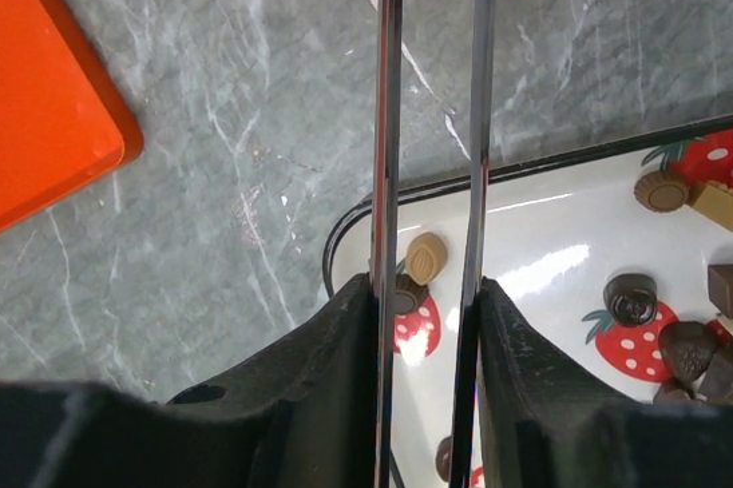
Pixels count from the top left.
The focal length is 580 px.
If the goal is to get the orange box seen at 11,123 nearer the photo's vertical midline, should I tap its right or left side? left
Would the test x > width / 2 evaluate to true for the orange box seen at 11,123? no
